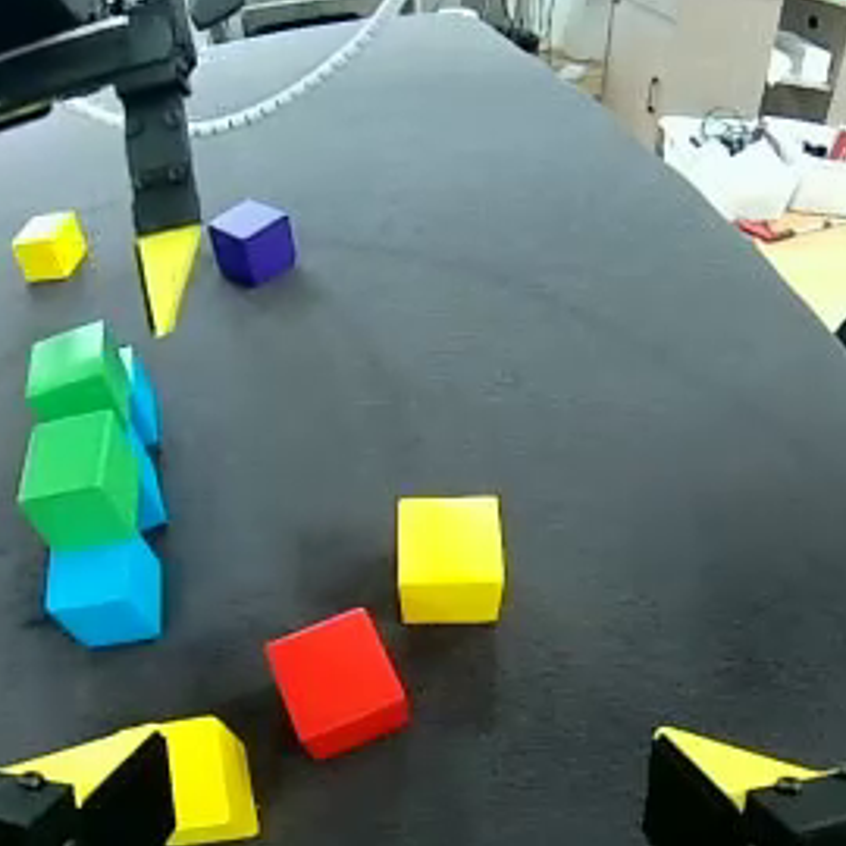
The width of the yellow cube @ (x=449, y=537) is 0.030 m.
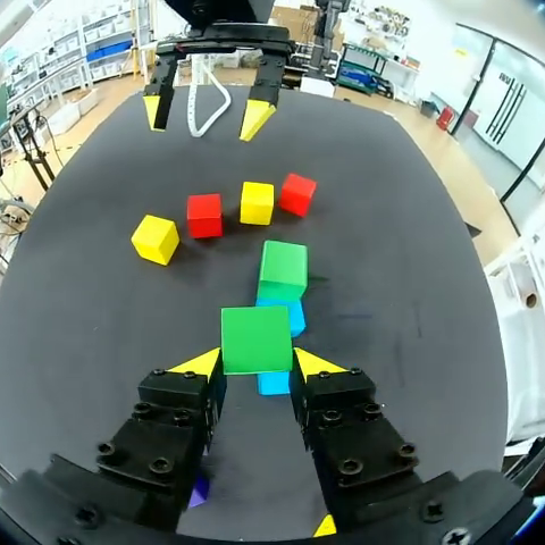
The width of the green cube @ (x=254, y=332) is 0.029 m.
